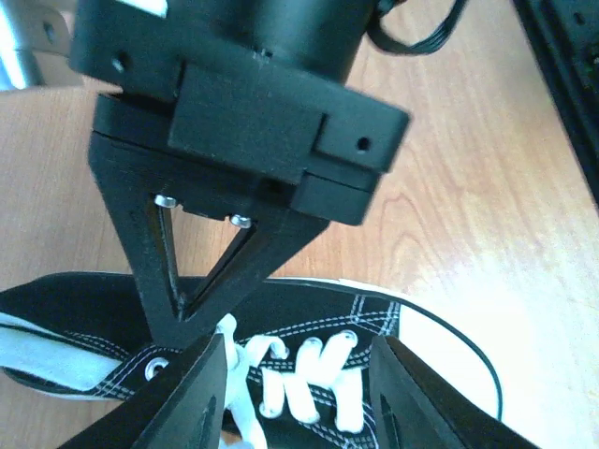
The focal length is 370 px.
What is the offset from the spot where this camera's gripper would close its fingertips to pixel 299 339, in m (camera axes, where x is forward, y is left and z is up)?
(0.084, -0.001, -0.021)

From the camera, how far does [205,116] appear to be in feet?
0.227

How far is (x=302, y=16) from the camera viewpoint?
79 millimetres

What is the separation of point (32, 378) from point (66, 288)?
4.4cm

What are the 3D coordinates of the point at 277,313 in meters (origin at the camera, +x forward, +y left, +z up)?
(0.187, 0.009, -0.045)

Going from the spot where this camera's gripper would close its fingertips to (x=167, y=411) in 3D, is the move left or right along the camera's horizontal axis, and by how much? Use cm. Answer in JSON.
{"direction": "left", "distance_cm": 2.3}

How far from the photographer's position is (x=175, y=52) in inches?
2.43

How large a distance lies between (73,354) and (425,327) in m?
0.166

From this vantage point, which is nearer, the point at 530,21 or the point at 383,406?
the point at 383,406

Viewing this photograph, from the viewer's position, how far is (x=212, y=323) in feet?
0.421

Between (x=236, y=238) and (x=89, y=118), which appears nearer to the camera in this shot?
(x=236, y=238)

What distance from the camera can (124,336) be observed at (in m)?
0.181

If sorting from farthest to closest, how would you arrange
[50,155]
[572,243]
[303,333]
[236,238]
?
1. [50,155]
2. [572,243]
3. [303,333]
4. [236,238]

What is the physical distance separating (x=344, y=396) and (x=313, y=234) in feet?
0.272

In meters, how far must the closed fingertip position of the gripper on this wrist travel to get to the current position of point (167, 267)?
0.055

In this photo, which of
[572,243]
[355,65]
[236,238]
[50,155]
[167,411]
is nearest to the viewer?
[167,411]

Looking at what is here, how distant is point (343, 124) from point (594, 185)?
271 mm

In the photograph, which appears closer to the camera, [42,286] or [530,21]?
[42,286]

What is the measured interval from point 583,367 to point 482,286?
0.067 m

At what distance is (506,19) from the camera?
0.325 meters

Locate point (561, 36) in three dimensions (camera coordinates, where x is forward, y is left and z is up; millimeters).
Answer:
(299, -218, 156)

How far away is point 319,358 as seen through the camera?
0.164 meters

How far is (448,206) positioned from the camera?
247 millimetres

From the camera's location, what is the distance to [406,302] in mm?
189

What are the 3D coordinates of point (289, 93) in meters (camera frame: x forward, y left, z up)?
(0.068, 0.001, 0.025)

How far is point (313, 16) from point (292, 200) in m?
0.040

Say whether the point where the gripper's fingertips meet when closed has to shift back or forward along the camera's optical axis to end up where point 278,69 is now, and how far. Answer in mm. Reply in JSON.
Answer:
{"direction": "back", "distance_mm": 30}
